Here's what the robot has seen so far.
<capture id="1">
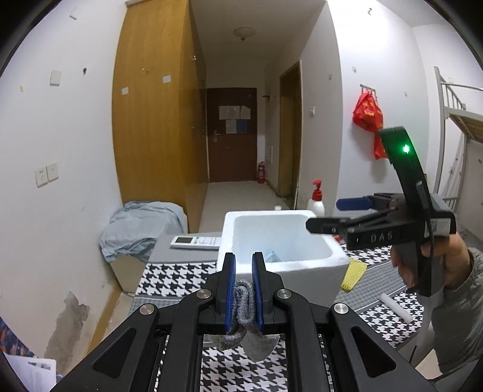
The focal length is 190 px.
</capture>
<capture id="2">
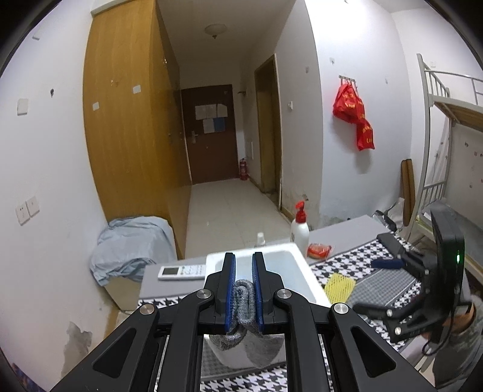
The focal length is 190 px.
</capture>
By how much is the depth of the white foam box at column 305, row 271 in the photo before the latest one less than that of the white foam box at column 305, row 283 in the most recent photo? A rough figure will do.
0.06 m.
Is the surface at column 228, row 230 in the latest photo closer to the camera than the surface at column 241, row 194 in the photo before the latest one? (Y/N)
Y.
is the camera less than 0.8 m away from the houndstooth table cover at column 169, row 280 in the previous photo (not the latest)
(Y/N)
Y.
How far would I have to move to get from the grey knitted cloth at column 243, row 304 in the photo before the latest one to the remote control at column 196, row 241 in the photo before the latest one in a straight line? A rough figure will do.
Around 0.46 m.
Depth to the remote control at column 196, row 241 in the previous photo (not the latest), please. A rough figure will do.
Around 0.53 m.
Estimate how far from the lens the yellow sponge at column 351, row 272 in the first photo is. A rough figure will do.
Around 0.38 m.
